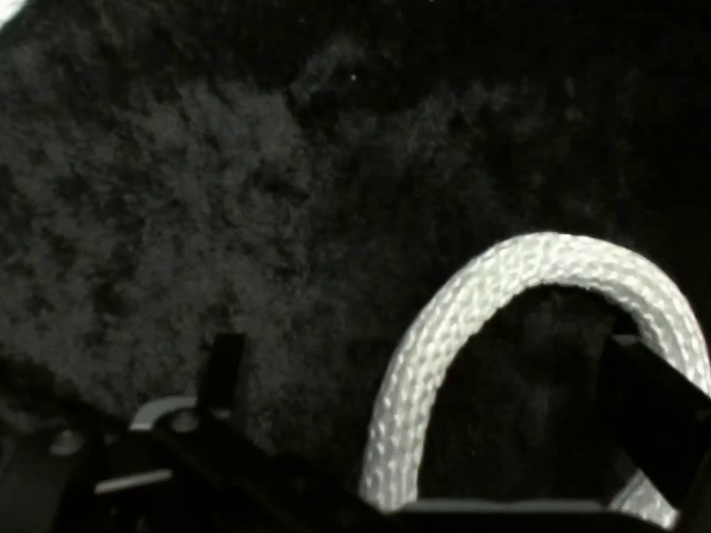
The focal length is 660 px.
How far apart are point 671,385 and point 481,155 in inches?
3.00

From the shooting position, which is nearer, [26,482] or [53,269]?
[26,482]

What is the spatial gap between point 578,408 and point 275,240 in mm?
93

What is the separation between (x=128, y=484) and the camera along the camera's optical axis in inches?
4.20

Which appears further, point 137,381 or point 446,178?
point 446,178

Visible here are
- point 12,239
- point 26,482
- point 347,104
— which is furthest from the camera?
point 347,104

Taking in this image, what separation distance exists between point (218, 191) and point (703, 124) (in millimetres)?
140

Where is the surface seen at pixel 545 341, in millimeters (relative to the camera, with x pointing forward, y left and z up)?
(182, -50, -20)

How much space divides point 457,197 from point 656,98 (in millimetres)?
67

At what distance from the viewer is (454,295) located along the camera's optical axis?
165 millimetres

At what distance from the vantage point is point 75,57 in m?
0.156

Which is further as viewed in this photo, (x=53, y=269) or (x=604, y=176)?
(x=604, y=176)

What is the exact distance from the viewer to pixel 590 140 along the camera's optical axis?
0.190 m

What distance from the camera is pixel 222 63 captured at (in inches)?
6.52

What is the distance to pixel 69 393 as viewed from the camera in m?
0.151

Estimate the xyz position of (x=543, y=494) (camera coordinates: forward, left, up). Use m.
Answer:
(0.178, -0.049, -0.060)

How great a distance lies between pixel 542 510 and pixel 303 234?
0.092m

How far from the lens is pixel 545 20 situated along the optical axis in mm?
190

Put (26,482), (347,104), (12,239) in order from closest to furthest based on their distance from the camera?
(26,482) < (12,239) < (347,104)

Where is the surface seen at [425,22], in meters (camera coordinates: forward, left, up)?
(0.181, -0.019, 0.066)

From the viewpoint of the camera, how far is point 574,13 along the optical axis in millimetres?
192

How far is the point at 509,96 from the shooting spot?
0.186 meters

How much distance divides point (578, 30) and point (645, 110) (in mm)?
30
